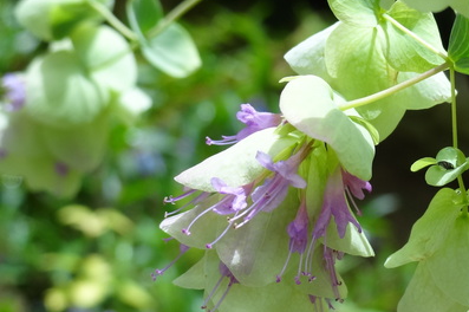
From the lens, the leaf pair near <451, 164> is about 22.4 cm away.
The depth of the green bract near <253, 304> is 23.1 cm.
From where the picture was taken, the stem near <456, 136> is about 22.9 cm away.
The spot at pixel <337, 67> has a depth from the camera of 24.1 cm.
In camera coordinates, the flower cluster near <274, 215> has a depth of 22.6 cm.
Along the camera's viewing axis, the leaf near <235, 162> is 22.0 cm out.
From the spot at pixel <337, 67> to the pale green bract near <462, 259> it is 4.5 cm.
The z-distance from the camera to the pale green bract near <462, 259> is 23.1 cm.
